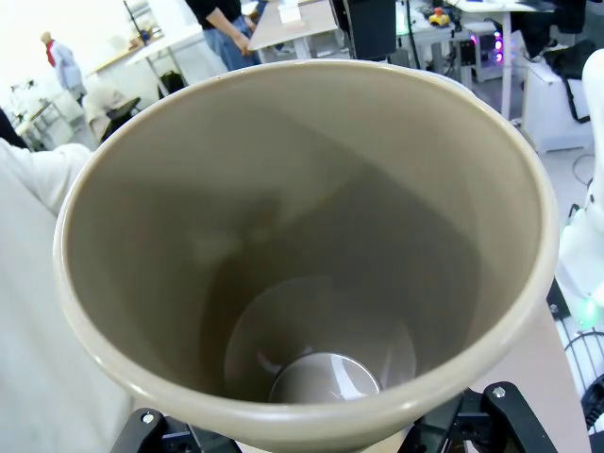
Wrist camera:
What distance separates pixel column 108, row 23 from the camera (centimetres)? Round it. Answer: 293 cm.
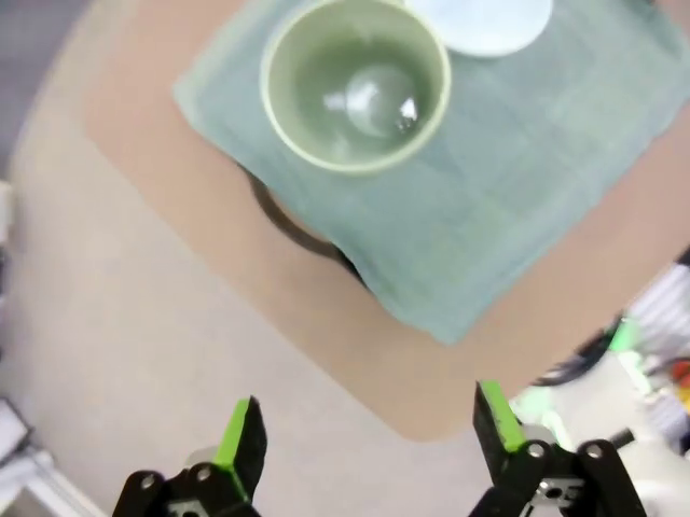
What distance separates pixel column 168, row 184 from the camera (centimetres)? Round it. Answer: 37 cm.
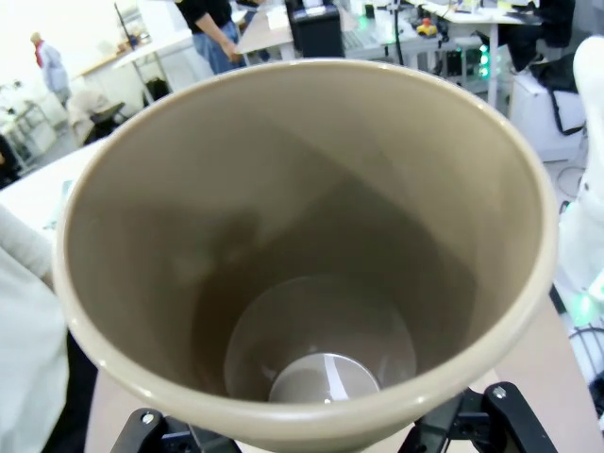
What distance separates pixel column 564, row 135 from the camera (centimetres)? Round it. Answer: 160 cm.
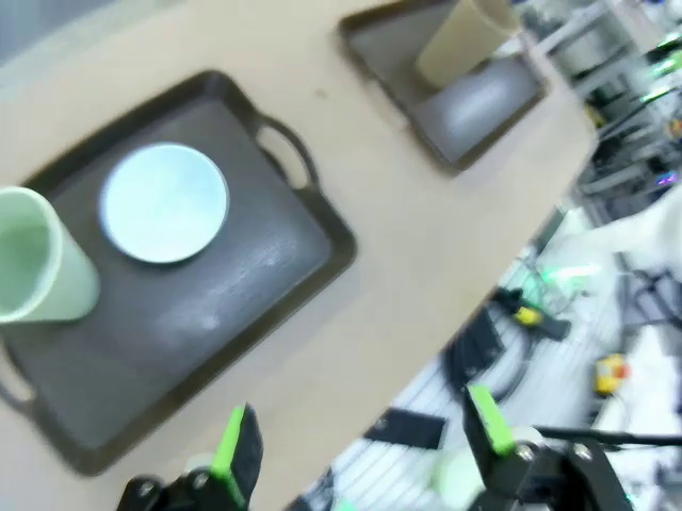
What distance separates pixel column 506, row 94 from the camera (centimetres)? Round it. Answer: 61 cm.
